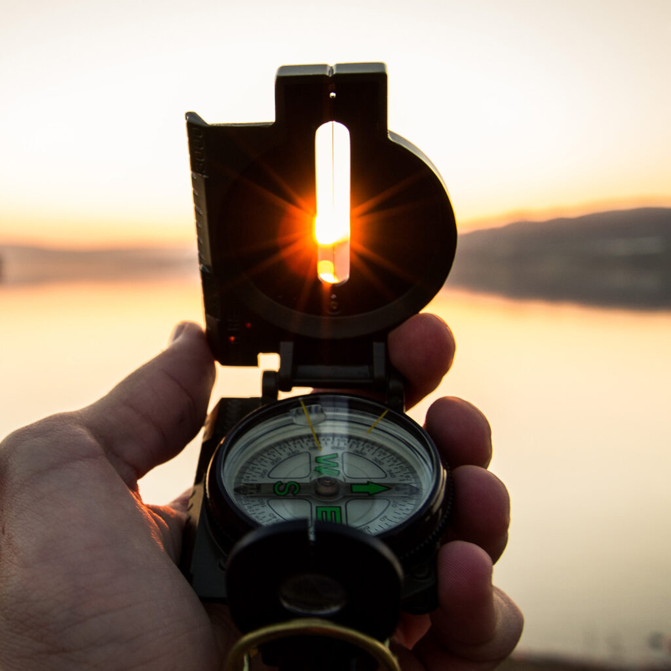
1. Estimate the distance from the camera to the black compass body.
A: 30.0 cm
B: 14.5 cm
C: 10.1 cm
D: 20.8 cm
D
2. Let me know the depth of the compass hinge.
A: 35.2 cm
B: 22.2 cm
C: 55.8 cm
B
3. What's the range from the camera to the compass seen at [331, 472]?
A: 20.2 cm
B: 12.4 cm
A
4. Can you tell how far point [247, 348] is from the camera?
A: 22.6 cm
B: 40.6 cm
A
